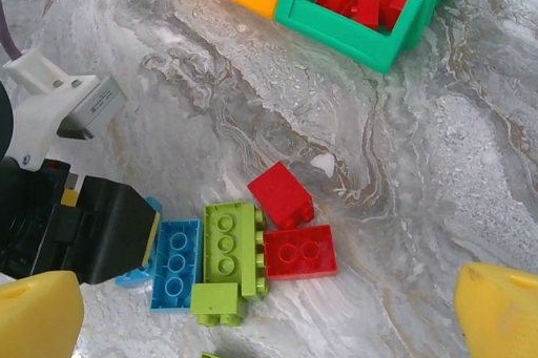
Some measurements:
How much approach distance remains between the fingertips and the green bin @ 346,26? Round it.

0.28m

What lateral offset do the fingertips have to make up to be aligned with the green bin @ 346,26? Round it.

Right: 0.07m

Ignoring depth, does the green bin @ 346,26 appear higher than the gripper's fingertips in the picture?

Yes

